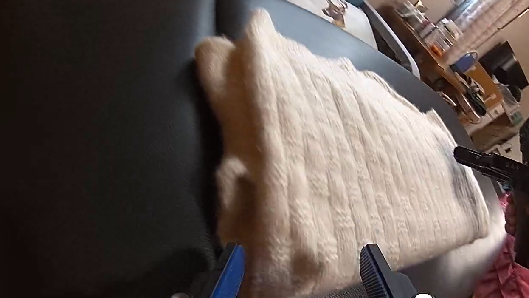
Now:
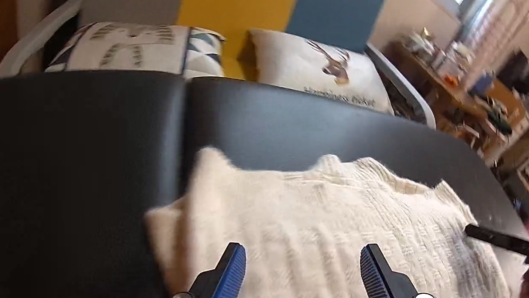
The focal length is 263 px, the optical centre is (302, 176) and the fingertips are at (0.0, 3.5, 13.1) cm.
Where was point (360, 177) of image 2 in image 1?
[369, 80]
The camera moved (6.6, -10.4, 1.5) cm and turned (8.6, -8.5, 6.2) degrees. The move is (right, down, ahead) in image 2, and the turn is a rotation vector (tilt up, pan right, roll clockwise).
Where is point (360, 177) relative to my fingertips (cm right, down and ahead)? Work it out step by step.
In image 1: (369, 80)
Lens distortion: too large to triangulate
Depth by eye ≈ 35.0 cm
Right of the camera ≈ 7.9 cm
Down from the camera ≈ 0.1 cm
Offset = (right, down, depth) − fingertips = (7.9, 0.1, 35.0) − (0.0, 3.5, 13.1) = (7.9, -3.4, 21.9) cm
Between the fingers? no
